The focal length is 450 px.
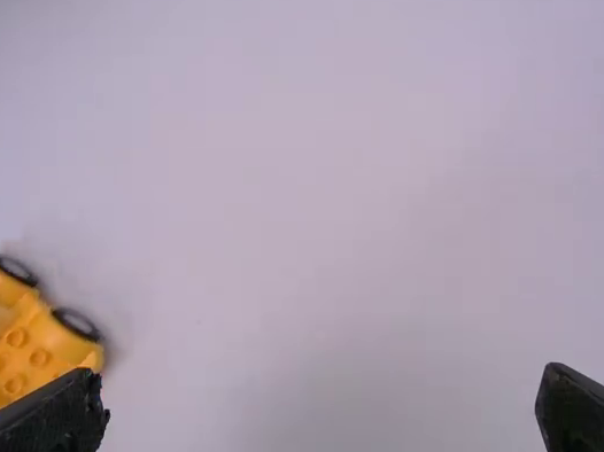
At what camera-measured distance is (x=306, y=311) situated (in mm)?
244

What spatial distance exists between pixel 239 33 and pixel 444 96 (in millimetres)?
141

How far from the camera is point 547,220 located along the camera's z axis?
25.4 centimetres

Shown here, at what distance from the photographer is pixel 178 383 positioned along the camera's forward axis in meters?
0.23

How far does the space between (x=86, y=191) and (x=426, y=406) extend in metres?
0.23

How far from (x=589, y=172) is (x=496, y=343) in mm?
120

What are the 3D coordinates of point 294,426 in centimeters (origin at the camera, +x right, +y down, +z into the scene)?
(-0.4, 10.1, 22.7)

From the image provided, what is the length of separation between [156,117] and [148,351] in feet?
0.46

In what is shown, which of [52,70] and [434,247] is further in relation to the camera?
[52,70]

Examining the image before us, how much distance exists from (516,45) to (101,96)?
27.1 cm

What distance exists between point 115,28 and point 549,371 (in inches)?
12.63

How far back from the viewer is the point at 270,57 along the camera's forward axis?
0.29m

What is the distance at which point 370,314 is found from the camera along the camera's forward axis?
242mm

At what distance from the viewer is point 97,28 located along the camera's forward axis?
0.30m

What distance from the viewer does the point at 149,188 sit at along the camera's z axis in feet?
0.88

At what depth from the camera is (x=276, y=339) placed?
24.0cm

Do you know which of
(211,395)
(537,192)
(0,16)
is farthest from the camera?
(0,16)

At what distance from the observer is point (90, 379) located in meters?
0.09

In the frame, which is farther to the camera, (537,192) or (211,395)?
(537,192)

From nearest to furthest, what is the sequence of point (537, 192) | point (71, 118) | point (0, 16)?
point (537, 192) < point (71, 118) < point (0, 16)

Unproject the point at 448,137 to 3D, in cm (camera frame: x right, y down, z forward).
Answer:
(9.0, -5.4, 27.2)

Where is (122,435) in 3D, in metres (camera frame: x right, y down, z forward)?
(-0.091, 0.106, 0.228)

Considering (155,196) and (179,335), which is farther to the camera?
(155,196)
